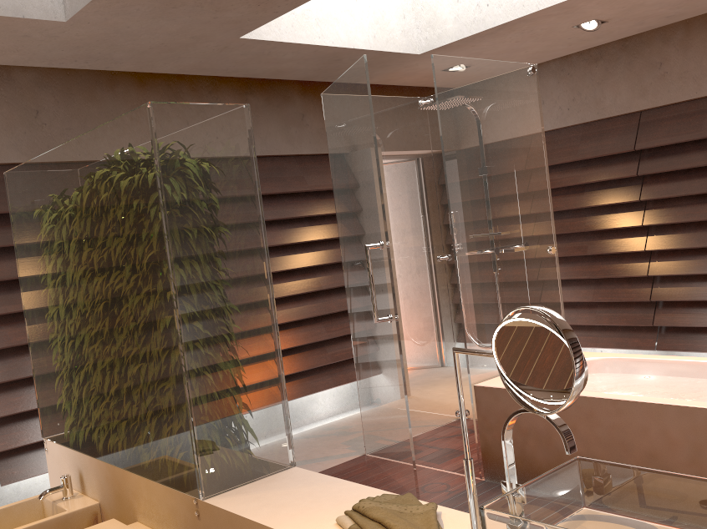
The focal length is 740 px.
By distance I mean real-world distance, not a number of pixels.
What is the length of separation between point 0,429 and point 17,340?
0.50 m

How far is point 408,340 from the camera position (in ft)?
15.7

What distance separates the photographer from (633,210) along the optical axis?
5.67 m

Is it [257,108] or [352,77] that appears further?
[257,108]

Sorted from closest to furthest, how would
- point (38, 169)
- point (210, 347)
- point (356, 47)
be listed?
point (210, 347)
point (38, 169)
point (356, 47)

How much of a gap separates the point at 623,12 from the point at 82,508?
407 centimetres

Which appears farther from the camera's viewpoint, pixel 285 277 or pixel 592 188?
pixel 592 188

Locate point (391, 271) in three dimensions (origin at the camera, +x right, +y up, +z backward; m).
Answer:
(0.19, -0.03, -3.63)

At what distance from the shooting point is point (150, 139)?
7.17ft

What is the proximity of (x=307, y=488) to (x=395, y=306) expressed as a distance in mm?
1532

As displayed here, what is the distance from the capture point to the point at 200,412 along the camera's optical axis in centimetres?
222

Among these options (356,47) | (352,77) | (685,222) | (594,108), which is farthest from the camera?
(594,108)

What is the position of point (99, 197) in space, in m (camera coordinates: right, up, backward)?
(-0.86, 0.23, -2.51)

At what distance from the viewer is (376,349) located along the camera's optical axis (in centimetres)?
401

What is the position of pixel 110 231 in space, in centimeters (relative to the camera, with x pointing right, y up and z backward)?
(-82, 11, -248)

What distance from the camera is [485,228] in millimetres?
3961

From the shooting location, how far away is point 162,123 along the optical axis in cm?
219

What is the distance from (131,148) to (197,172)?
23cm

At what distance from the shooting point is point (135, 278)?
2.38 m

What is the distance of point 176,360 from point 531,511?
1178 mm

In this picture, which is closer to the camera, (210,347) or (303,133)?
(210,347)

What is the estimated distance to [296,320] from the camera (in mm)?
5476

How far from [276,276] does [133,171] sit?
3190 mm
